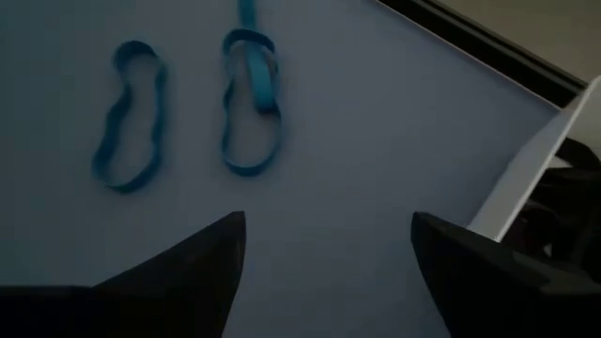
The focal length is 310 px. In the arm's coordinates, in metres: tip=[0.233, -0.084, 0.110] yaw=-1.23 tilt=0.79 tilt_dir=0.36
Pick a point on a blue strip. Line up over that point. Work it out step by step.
Blue strip: pixel (132, 50)
Going straight down, the gripper lands at: (319, 266)
Error right in the image: about -0.179 m
Error up in the image: about 0.200 m
Image right, in the arm's axes = (cos(yaw), sin(yaw)) = (cos(-1.23), sin(-1.23)) = (0.334, -0.942)
Image up, in the arm's axes = (-sin(yaw), cos(yaw)) = (0.942, 0.334)
Move = error right * image right + error up * image up = -0.179 * (0.334, -0.942) + 0.200 * (0.942, 0.334) = (0.129, 0.235) m
New position = tip + move = (0.233, -0.084) + (0.129, 0.235) = (0.362, 0.151) m
Length of the move = sqrt(0.129^2 + 0.235^2) = 0.268 m
Lined up before moving (within 0.02 m)? 0.268 >= 0.02, so no
